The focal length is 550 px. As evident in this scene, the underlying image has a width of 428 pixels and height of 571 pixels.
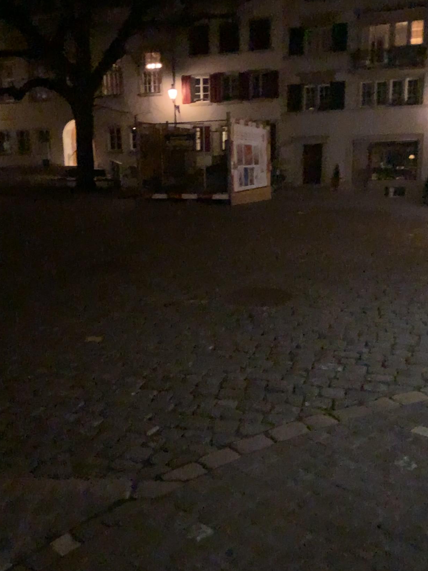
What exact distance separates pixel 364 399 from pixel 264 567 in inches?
60.0

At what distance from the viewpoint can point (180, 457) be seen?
2.73 metres

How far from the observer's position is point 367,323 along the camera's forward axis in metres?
4.67

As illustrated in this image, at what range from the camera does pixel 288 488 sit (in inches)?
95.4

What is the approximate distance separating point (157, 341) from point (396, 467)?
228 cm

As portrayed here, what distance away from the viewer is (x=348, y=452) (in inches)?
106

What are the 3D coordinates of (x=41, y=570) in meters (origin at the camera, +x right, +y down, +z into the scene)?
(-0.62, 1.02, 2.00)

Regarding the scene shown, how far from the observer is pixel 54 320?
4920 mm

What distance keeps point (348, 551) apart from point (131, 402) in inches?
66.6

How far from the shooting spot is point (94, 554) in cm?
206

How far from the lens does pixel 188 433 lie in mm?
2976

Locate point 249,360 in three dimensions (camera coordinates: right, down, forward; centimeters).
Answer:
(25, 53, 397)

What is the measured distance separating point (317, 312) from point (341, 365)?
1.23 m

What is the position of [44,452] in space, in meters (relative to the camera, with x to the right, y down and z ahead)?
(-0.86, 0.84, 2.81)

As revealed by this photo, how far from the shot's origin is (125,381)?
366 centimetres

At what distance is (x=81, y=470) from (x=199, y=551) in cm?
84

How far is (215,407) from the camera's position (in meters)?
3.27
